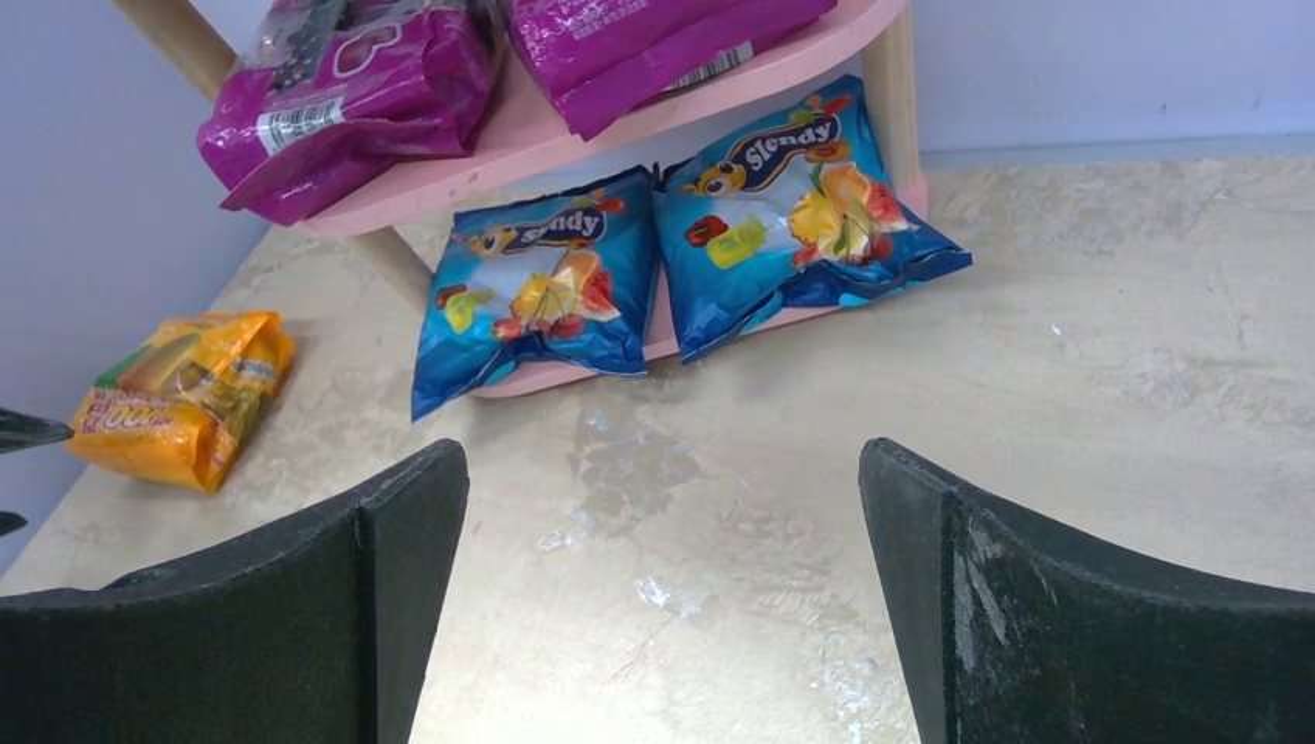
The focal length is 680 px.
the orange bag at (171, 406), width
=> 4.8 in
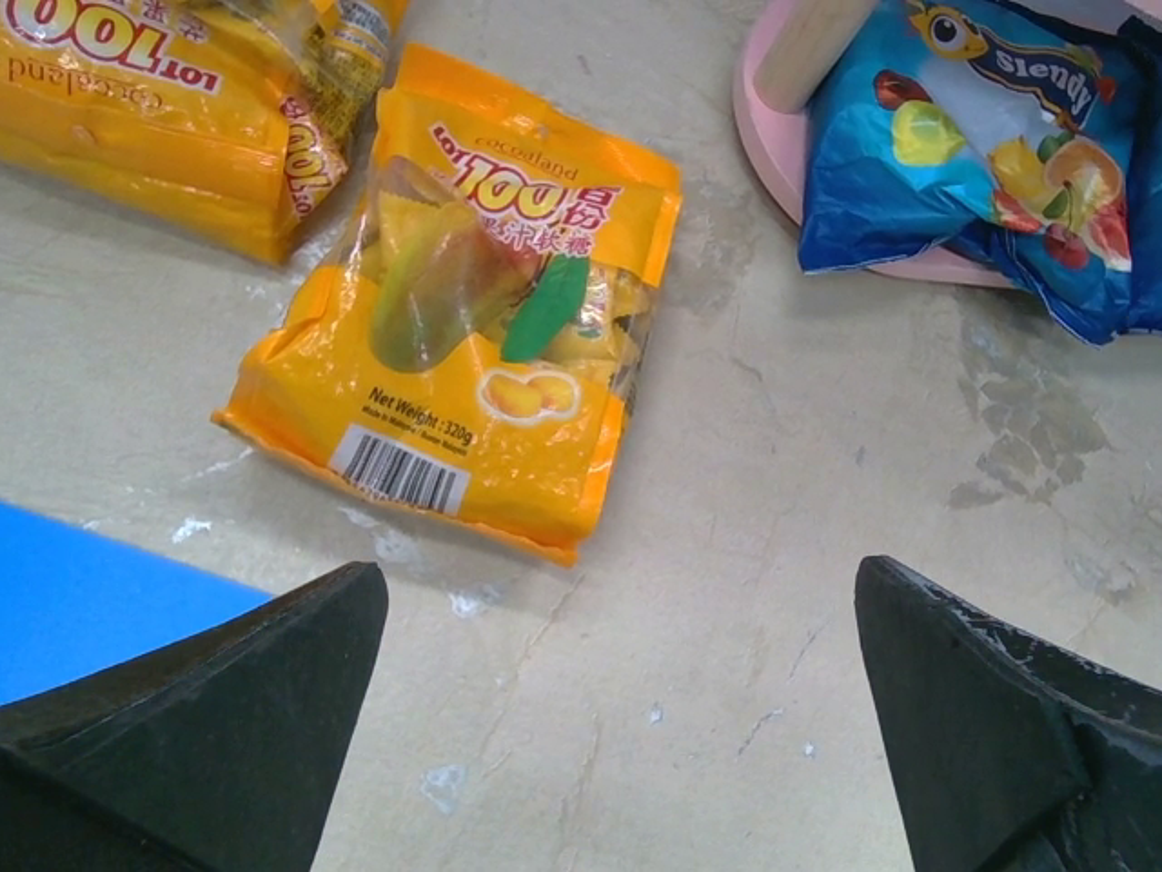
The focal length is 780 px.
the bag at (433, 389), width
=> 4.3 in
